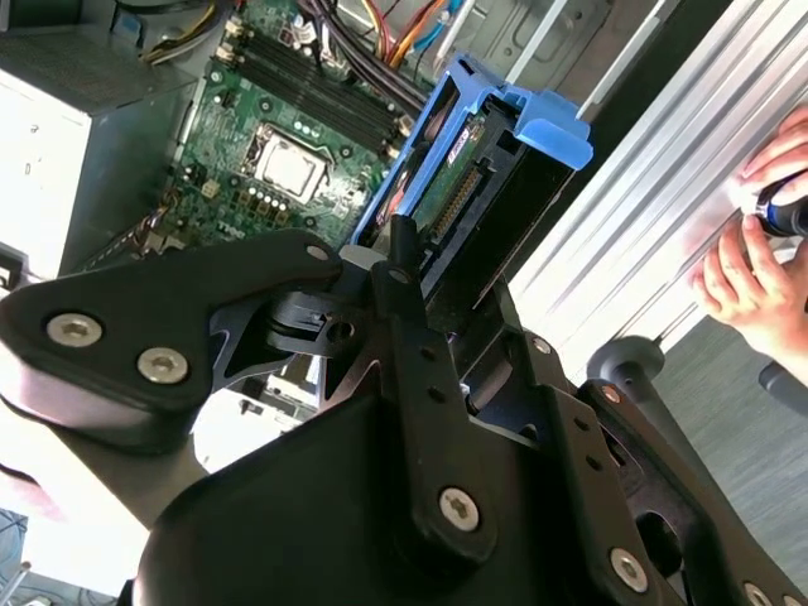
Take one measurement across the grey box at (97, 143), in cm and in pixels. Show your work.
Actual span ≈ 16.8 cm
Edges: (97, 29), (97, 250)
Span in the image = 250 - 29 = 221 px
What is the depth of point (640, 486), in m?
0.10
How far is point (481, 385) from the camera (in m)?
0.13
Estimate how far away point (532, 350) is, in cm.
12.4
